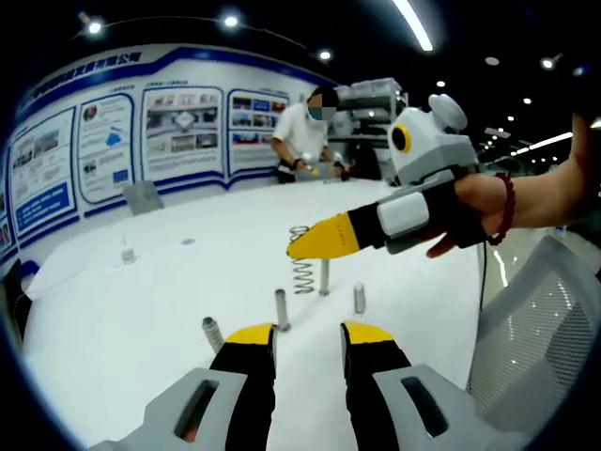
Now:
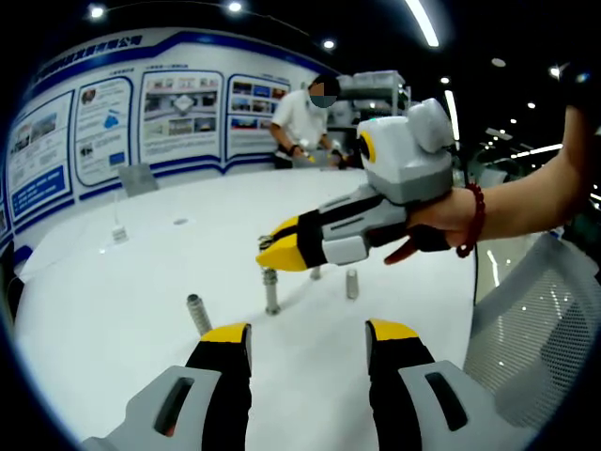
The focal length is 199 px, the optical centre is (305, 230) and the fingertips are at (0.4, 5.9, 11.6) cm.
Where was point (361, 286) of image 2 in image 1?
[368, 299]
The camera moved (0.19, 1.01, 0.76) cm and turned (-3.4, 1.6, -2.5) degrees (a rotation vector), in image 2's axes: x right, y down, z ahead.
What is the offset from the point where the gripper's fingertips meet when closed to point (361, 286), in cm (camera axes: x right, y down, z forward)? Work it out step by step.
Match in image 1: (368, 299)
Lens distortion: small
Corrected for the turn = (368, 299) rotated by (3.4, -1.6, 2.5) degrees = (358, 288)
Disparity in x = 358 - 361 = -3 px, too small to triangulate
Depth ≈ 26.4 cm
Right of the camera ≈ 7.9 cm
Down from the camera ≈ 7.9 cm
Offset = (right, down, depth) - fingertips = (7.9, 7.9, 26.4) - (0.4, 5.9, 11.6) = (7.5, 2.0, 14.8) cm
Between the fingers? no
